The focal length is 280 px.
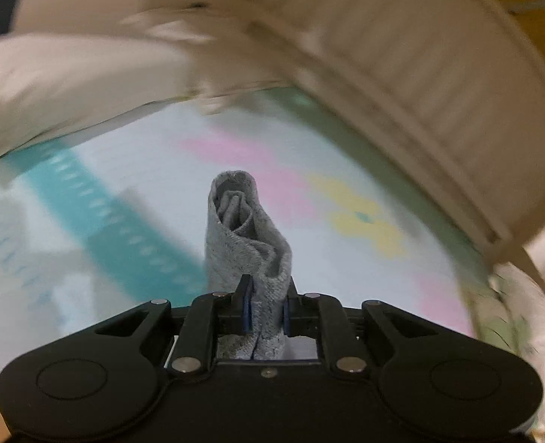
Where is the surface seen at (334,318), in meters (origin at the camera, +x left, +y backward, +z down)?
(-0.020, -0.084, 0.031)

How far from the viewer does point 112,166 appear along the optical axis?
0.355 m

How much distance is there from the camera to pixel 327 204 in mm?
664

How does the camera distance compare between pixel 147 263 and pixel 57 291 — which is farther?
pixel 147 263

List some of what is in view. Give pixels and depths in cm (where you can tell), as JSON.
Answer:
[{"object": "grey pants", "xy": [244, 227]}, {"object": "sheet", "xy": [154, 167], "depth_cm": 40.7}, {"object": "beige pillow", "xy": [60, 81], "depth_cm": 26.4}, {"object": "floral cloth", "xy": [530, 328]}]

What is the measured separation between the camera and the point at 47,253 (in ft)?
0.754

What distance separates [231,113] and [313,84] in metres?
0.600

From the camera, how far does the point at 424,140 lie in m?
1.109

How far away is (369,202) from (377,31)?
76.9 cm

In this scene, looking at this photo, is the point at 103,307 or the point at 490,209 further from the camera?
the point at 490,209

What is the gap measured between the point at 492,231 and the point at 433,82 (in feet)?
2.883

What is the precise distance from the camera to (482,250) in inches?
49.88

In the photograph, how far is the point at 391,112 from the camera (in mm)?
1086

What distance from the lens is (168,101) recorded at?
0.545 m

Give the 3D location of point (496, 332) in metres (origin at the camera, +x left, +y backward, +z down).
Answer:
(-0.710, -0.625, 0.358)

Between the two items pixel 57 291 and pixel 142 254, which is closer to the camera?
pixel 57 291

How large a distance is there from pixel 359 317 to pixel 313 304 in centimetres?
2.0

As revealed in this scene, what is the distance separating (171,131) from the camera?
487 mm
